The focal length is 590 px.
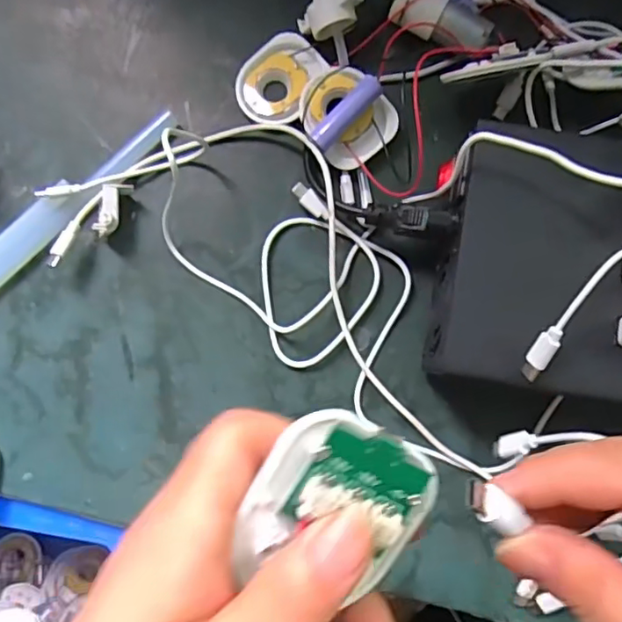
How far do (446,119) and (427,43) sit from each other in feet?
0.152

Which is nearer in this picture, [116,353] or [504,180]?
[504,180]

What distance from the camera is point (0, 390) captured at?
1.187ft

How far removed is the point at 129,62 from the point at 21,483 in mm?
270

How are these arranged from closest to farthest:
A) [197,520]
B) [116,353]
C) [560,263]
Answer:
[197,520]
[560,263]
[116,353]

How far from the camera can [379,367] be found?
0.353m

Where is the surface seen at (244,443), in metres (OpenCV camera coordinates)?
(-0.018, 0.035, 0.157)

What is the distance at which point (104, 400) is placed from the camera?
0.360 meters

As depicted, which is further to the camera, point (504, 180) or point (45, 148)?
point (45, 148)

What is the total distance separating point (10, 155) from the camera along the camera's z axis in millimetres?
373

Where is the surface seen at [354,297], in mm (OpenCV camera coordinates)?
(26, -8, 358)

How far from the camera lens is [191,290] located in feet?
1.189

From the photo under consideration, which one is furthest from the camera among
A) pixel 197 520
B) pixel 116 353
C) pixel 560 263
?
pixel 116 353

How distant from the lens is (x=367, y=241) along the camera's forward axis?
356 mm

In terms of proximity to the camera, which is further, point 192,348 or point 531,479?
point 192,348

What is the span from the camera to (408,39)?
1.205ft

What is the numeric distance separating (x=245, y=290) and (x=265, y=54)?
5.82 inches

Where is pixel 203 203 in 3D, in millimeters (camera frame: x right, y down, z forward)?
(-67, -67, 368)

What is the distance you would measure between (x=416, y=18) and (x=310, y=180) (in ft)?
0.369

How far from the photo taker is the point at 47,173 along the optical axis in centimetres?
37.0

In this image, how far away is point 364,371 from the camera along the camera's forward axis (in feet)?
1.149

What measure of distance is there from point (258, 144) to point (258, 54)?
5.6 cm

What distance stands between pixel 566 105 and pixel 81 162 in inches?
11.78
